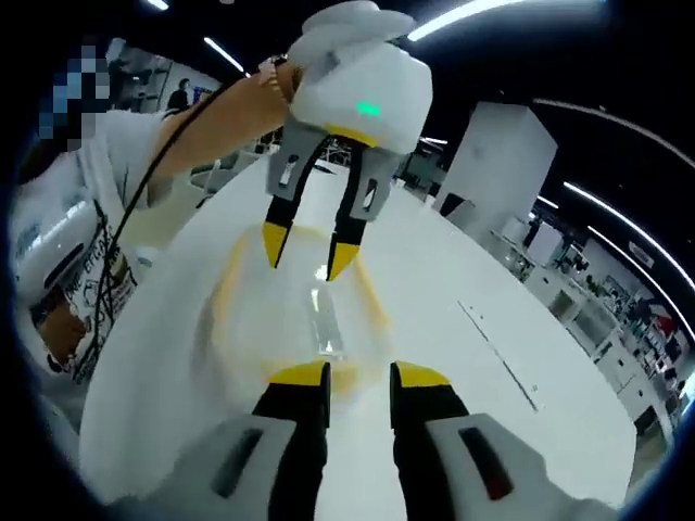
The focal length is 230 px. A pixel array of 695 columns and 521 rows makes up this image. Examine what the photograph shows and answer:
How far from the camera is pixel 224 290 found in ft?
0.778

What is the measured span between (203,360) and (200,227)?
23.6 centimetres

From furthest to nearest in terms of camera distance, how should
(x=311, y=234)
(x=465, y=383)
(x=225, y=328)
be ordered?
(x=311, y=234)
(x=465, y=383)
(x=225, y=328)

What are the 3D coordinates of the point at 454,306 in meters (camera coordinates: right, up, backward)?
(0.163, -0.072, -0.370)

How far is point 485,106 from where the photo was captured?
2.644 metres

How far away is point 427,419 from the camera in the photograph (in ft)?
0.207

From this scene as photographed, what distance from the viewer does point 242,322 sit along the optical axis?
21.6cm

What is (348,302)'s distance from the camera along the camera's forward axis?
0.975 feet

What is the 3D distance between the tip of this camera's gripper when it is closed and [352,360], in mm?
113

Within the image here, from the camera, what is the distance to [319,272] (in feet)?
1.062

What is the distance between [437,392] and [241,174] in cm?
64.5

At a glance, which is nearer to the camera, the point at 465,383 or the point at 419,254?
the point at 465,383

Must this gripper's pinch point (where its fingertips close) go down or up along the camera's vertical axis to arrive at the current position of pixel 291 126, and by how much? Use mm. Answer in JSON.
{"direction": "up", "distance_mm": 151}

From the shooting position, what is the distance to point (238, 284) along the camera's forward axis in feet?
0.827

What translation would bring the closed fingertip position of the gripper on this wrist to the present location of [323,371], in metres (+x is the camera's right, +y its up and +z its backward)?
(-0.028, 0.007, 0.033)

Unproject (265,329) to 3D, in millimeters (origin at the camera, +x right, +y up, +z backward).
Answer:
(-100, -68, -221)

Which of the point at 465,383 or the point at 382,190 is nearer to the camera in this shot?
the point at 382,190

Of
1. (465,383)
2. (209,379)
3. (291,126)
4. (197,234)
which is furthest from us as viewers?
(197,234)

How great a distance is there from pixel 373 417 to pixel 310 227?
333mm

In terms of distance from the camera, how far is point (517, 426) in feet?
0.645

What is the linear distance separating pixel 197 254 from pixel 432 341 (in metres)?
0.347

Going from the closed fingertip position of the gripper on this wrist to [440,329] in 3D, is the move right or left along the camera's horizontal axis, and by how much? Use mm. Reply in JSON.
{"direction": "right", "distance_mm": 106}

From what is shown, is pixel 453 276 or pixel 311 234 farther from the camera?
pixel 453 276

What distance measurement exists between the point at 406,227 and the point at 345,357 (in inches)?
16.51

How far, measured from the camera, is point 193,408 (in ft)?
0.411

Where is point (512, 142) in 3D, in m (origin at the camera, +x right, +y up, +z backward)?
(2.081, 1.684, -2.303)
